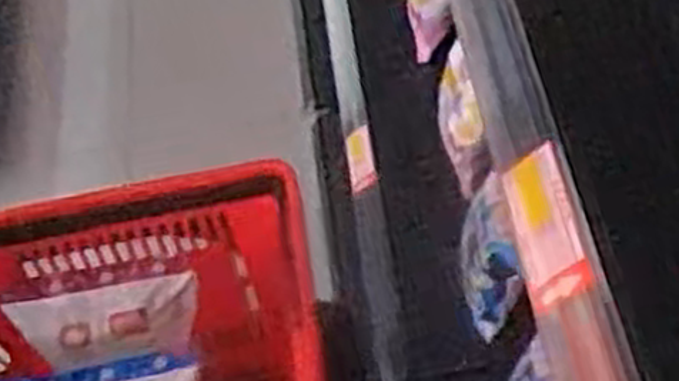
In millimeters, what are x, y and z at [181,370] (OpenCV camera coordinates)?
(-123, 141, 907)

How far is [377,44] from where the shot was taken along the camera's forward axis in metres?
1.629

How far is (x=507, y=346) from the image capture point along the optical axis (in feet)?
3.743

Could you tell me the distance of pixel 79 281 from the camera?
38.71 inches

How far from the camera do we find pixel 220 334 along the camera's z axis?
108.9 cm

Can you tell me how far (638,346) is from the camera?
3.048 ft

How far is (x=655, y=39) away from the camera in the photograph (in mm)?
858

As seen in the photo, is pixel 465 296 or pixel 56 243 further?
pixel 465 296

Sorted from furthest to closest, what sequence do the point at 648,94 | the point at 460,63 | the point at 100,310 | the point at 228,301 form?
the point at 460,63 > the point at 228,301 > the point at 100,310 > the point at 648,94

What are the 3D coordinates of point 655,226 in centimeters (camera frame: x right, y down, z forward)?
(25.9, 3.0, 89.9)

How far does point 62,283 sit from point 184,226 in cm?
11.7

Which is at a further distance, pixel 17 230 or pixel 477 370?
pixel 477 370

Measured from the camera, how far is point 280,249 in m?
1.016

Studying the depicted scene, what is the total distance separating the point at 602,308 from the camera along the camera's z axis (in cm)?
93.3

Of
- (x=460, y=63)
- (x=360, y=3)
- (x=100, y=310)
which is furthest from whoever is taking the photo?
(x=360, y=3)

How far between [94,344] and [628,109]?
1.610 feet

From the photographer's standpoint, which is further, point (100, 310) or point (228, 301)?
point (228, 301)

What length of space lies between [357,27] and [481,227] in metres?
0.605

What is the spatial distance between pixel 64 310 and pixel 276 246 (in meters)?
0.184

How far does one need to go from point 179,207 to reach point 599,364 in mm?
385

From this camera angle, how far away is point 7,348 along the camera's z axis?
99.9cm

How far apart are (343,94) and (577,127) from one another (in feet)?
2.728

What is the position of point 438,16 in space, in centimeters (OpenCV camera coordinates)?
(11.8, -20.7, 132.4)
